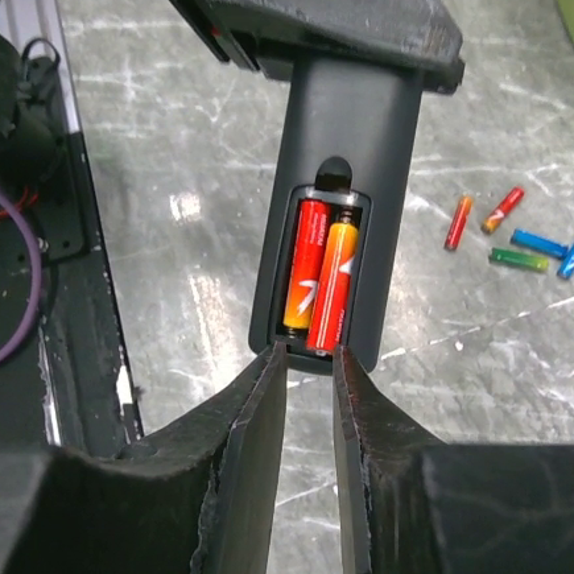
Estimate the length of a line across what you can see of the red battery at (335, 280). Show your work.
True span ≈ 4.8 cm
Edge pixels: (321, 353), (349, 209)
Span in the image = √((349 − 321)² + (353 − 209)²) = 147 px
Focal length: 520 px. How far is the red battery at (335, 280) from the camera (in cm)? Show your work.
Depth = focal length × true span / span in the image = 520 × 4.8 / 147 = 17.0 cm
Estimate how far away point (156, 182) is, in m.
0.451
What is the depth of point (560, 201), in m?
0.421
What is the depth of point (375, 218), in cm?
17.2
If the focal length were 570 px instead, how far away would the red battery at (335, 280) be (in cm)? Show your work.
Depth = focal length × true span / span in the image = 570 × 4.8 / 147 = 18.6 cm
